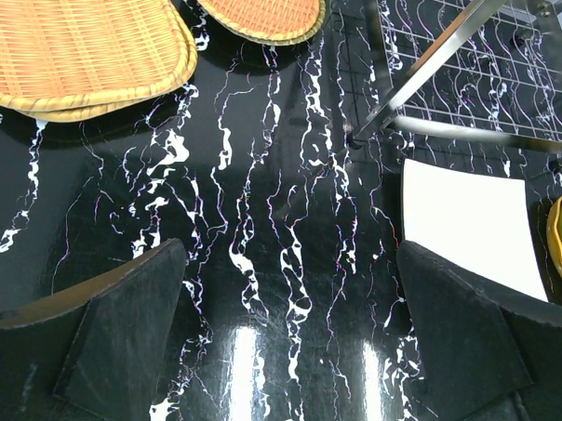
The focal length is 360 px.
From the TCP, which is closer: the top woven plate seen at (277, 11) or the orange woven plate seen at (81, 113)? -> The orange woven plate
